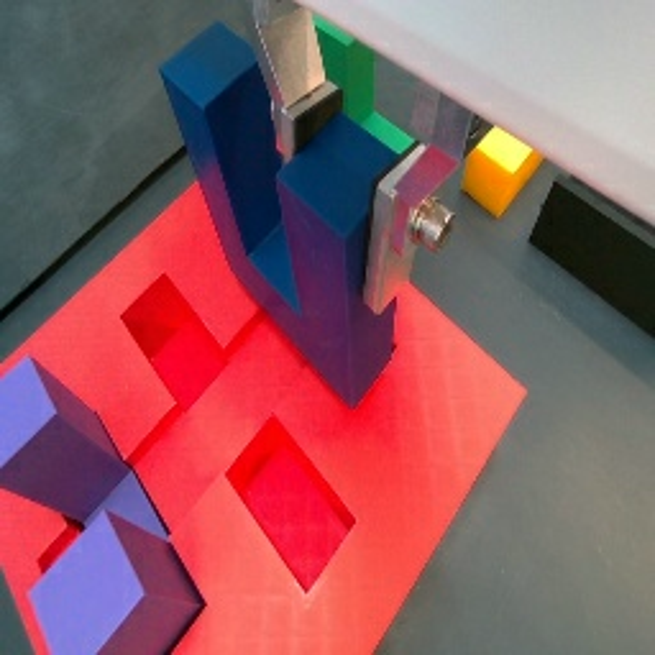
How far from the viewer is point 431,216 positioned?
0.115 meters

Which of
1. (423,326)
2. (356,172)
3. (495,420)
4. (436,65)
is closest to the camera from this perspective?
(436,65)

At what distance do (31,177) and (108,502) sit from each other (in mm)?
224

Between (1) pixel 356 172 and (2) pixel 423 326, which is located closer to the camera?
(1) pixel 356 172

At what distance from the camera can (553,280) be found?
0.296 meters

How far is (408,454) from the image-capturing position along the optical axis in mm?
201

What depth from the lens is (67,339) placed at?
24.1 centimetres

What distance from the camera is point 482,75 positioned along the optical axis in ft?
0.212

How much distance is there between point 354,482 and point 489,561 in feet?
0.316

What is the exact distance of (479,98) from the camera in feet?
0.219

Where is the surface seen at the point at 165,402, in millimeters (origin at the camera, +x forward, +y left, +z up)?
(222, 86, -30)

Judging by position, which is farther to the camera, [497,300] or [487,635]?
[497,300]

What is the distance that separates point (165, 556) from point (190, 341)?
0.129 meters

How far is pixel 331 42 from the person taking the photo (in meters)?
0.267

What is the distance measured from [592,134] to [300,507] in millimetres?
211

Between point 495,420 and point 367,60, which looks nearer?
point 495,420

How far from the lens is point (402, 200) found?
4.44 inches

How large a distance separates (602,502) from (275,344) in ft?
0.680

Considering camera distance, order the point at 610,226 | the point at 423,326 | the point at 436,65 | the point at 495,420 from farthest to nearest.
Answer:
1. the point at 610,226
2. the point at 423,326
3. the point at 495,420
4. the point at 436,65

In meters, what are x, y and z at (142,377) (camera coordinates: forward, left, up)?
(0.228, 0.102, -0.020)

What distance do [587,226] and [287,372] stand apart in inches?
8.40

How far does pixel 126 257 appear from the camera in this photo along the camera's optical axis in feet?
0.858

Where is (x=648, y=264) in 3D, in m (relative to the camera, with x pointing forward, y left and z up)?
(0.250, -0.207, 0.031)
